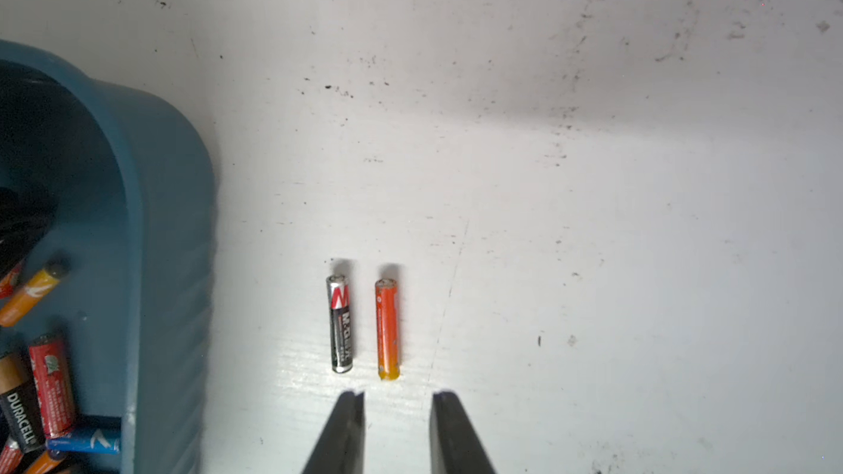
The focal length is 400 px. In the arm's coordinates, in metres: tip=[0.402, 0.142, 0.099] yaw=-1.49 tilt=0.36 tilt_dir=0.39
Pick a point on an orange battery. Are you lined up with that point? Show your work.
Orange battery: at (383, 288)
Going straight down, the gripper lands at: (410, 278)
Error right in the image ≈ -0.012 m
Error up in the image ≈ -0.002 m
Image right, in the arm's axes = (cos(yaw), sin(yaw)) = (cos(-1.49), sin(-1.49)) = (0.081, -0.997)
Image up, in the arm's axes = (-sin(yaw), cos(yaw)) = (0.997, 0.081)
Move = error right * image right + error up * image up = -0.012 * (0.081, -0.997) + (-0.002) * (0.997, 0.081) = (-0.003, 0.012) m
Goal = tip + move = (0.402, 0.142) + (-0.003, 0.012) = (0.399, 0.154) m
Distance to move = sqrt((-0.003)^2 + 0.012^2) = 0.012 m
Lined up (within 0.02 m)? 0.012 < 0.02, so yes
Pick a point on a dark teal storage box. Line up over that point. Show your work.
Dark teal storage box: at (42, 129)
Going straight down, the gripper lands at: (410, 278)
Error right in the image ≈ -0.184 m
Error up in the image ≈ 0.063 m
Image right, in the arm's axes = (cos(yaw), sin(yaw)) = (cos(-1.49), sin(-1.49)) = (0.081, -0.997)
Image up, in the arm's axes = (-sin(yaw), cos(yaw)) = (0.997, 0.081)
Move = error right * image right + error up * image up = -0.184 * (0.081, -0.997) + 0.063 * (0.997, 0.081) = (0.048, 0.189) m
Goal = tip + move = (0.402, 0.142) + (0.048, 0.189) = (0.450, 0.331) m
Distance to move = sqrt(0.048^2 + 0.189^2) = 0.195 m
Lined up before moving (within 0.02 m)? 0.195 >= 0.02, so no
